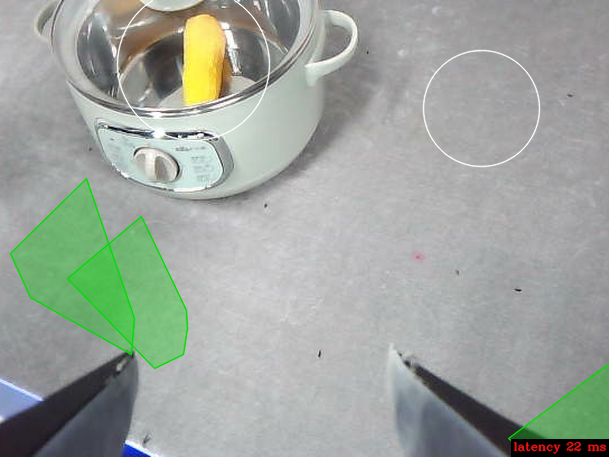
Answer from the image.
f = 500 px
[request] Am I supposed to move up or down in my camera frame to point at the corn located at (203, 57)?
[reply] up
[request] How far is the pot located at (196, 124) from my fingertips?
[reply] 316 mm
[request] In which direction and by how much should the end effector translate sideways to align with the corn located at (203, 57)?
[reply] left by 65 mm
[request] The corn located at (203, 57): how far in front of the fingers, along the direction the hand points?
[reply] 421 mm
